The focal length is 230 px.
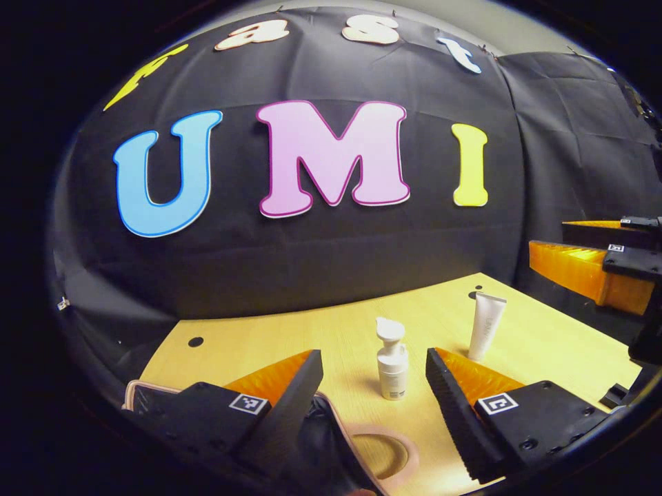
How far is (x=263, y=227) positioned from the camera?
508 mm

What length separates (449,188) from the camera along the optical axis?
1.804 ft

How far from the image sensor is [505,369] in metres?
0.262

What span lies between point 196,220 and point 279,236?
21.8cm

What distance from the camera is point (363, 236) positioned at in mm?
559

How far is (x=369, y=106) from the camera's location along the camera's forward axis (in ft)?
1.450

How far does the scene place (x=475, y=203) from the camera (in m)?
0.579

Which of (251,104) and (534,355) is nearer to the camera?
(534,355)

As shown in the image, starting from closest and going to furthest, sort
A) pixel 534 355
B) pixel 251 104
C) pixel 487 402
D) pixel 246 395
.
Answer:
pixel 487 402, pixel 246 395, pixel 534 355, pixel 251 104

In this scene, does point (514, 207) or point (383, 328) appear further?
point (514, 207)

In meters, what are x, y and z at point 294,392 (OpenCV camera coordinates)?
(-0.023, 0.079, 0.087)

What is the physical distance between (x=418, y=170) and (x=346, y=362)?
1.815 ft

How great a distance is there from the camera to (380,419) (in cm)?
24.9

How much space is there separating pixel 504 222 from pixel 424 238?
0.360m

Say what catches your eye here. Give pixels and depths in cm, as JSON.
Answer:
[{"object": "tube", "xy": [487, 324], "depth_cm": 29.0}, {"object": "pump bottle", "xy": [392, 360], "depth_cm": 25.3}]

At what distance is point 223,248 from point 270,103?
40.7 cm

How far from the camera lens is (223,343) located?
0.498 metres

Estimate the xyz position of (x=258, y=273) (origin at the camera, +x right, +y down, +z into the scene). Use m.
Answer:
(-0.191, 0.073, 0.557)
